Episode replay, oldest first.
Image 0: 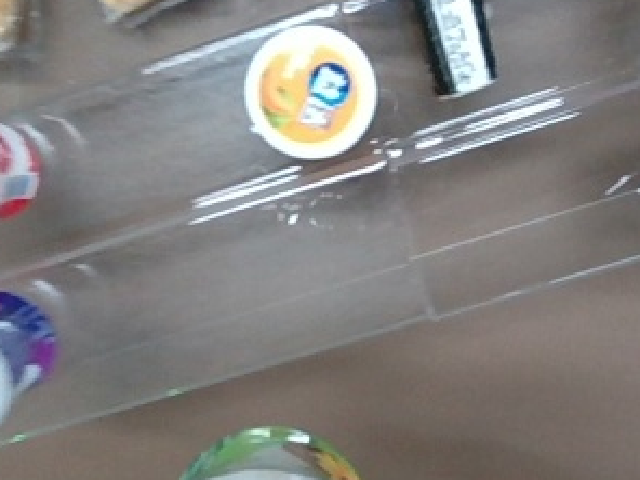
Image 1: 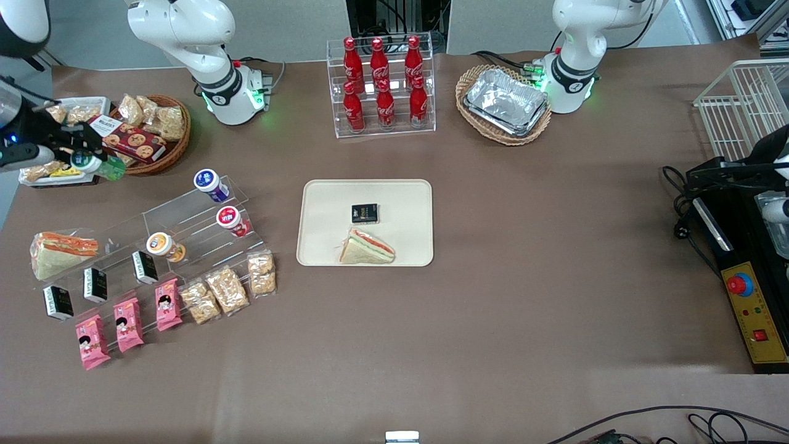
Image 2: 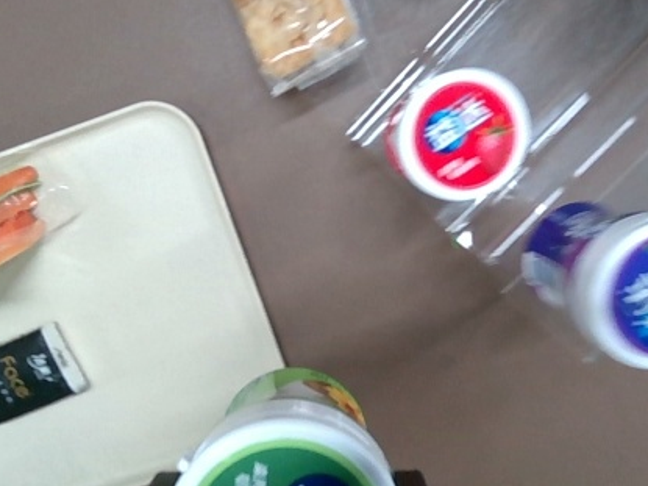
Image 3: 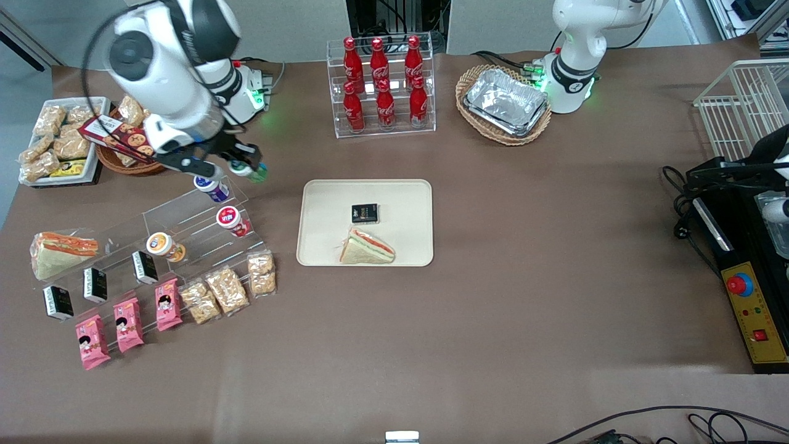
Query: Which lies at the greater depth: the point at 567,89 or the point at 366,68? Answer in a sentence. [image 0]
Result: Looking at the point at 567,89 and the point at 366,68, the one further back is the point at 567,89.
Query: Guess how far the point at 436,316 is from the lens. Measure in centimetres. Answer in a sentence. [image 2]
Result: Looking through the camera, the point at 436,316 is about 44.6 cm away.
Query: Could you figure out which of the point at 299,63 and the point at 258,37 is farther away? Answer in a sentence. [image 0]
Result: Seen from the camera, of the point at 299,63 and the point at 258,37 the further one is the point at 258,37.
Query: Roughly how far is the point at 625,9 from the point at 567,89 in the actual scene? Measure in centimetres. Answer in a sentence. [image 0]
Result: The direct distance between the point at 625,9 and the point at 567,89 works out to 5.7 cm.
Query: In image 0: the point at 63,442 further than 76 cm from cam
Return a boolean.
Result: False
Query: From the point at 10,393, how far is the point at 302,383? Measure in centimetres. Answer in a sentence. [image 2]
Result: As the crow flies, the point at 10,393 to the point at 302,383 is 32.5 cm.
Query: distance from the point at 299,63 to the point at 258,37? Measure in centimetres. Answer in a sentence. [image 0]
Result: The point at 299,63 and the point at 258,37 sit about 17.6 cm from each other.
